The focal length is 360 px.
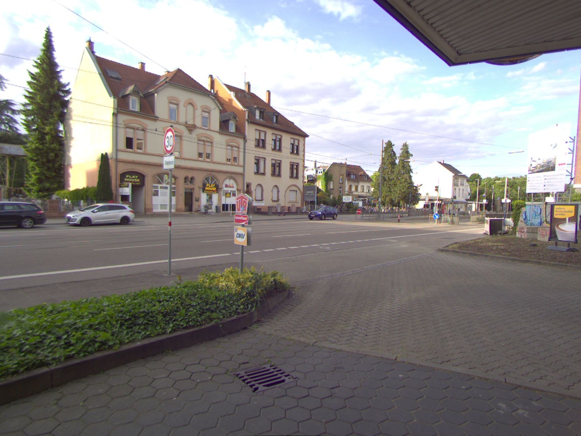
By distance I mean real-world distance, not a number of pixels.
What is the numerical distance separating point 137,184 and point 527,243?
1317 inches

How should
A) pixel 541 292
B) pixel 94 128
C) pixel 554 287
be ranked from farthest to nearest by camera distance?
1. pixel 94 128
2. pixel 554 287
3. pixel 541 292

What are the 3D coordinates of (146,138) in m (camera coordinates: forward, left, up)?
(34.93, 14.05, 7.46)

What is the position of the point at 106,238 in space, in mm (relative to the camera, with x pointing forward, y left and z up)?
(14528, 7518, -818)

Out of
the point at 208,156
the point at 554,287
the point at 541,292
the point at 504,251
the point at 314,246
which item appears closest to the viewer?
the point at 541,292

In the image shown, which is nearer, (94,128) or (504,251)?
(504,251)

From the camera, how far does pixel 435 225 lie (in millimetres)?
29753

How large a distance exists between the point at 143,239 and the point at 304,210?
118 ft

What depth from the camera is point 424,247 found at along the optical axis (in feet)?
47.1

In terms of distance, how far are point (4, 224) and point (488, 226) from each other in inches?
1190

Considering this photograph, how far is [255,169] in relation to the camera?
4675cm

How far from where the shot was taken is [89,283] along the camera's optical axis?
23.3ft

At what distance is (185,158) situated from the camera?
126 ft

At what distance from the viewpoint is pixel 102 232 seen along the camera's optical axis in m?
17.1

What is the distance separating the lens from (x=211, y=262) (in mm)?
9954

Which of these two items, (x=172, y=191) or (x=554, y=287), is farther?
(x=172, y=191)

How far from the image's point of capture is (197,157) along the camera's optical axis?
39418 mm

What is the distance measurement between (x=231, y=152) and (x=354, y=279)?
36988mm

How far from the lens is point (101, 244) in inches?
509

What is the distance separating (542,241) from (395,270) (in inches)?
354

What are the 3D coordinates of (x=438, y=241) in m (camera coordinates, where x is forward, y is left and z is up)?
(17.06, -7.06, -1.07)

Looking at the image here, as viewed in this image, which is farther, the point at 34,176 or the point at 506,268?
the point at 34,176

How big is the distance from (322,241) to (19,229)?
1548 centimetres
